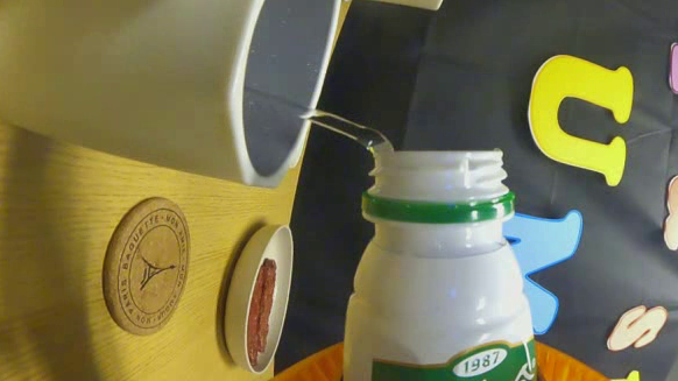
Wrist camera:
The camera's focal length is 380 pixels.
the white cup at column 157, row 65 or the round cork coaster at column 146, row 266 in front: The white cup.
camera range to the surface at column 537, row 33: 75 centimeters.
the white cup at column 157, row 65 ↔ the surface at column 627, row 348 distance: 123 centimeters.
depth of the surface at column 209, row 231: 31 centimeters.
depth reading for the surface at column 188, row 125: 7 centimeters.
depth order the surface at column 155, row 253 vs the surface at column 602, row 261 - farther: The surface at column 602, row 261.
